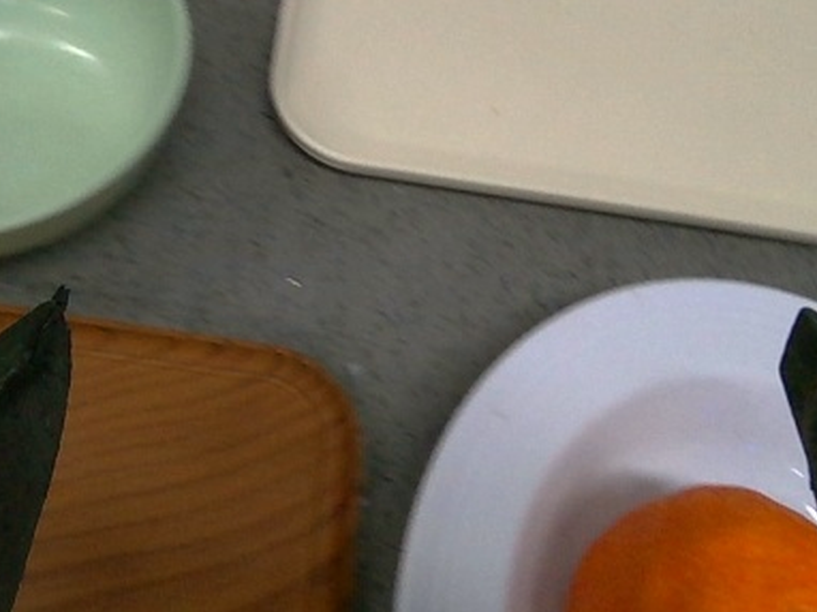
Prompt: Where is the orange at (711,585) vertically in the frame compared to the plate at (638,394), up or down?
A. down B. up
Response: A. down

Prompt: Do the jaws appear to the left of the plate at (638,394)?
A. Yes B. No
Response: A. Yes

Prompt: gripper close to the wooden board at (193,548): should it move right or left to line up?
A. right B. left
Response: B. left

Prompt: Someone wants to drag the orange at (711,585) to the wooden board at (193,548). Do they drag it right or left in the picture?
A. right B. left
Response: B. left

